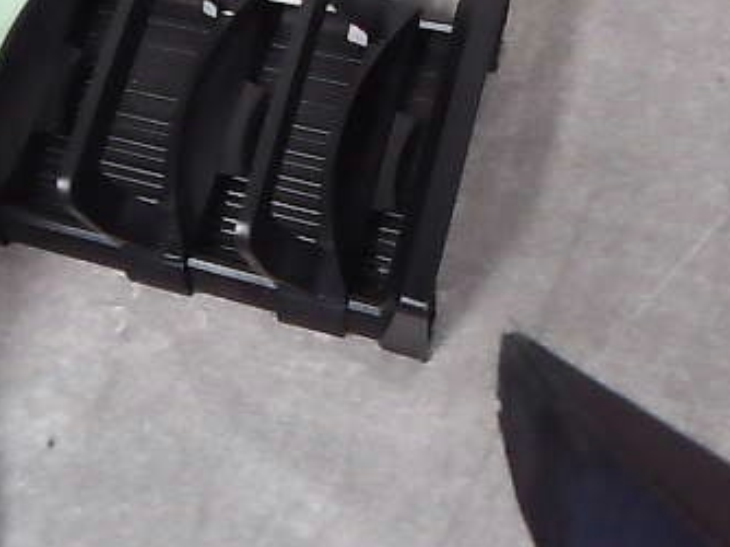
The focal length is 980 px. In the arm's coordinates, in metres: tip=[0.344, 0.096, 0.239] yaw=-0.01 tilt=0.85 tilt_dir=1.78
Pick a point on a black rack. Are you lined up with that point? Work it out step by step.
Black rack: at (199, 130)
Going straight down, the gripper lands at: (381, 516)
Gap right in the picture ≈ -0.050 m
Gap up in the picture ≈ 0.121 m
Picture right, in the arm's axes = (cos(yaw), sin(yaw)) = (cos(-0.01), sin(-0.01)) = (1.000, -0.010)
Picture up, in the arm's axes = (-sin(yaw), cos(yaw)) = (0.010, 1.000)
Move = gap right · picture right + gap up · picture up = -0.050 · (1.000, -0.010) + 0.121 · (0.010, 1.000) = (-0.049, 0.121) m
New position = tip + move = (0.344, 0.096) + (-0.049, 0.121) = (0.295, 0.217) m
Distance to move = √((-0.049)² + 0.121²) = 0.131 m
Lined up (within 0.02 m)? 0.131 ≥ 0.02, so no
